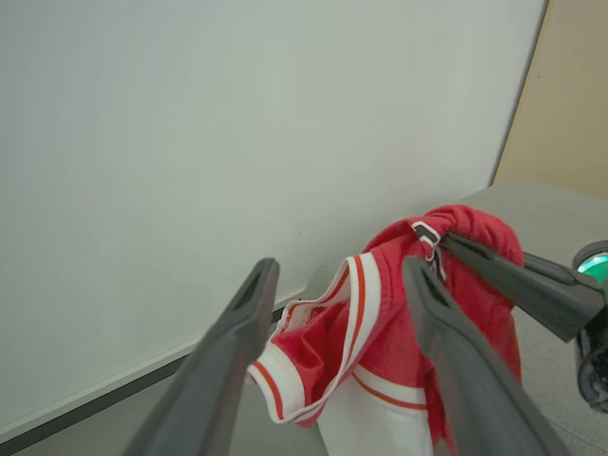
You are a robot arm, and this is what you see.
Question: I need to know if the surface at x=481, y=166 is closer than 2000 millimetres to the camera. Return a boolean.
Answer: true

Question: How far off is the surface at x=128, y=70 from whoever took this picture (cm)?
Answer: ~48.6 centimetres

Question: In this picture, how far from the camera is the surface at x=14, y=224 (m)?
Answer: ~0.463 metres

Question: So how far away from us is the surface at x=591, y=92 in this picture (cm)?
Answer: ~95.3 centimetres

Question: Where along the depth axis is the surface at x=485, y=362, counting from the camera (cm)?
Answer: ~6.2 centimetres

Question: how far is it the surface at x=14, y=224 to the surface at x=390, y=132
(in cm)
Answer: ~85.3 centimetres

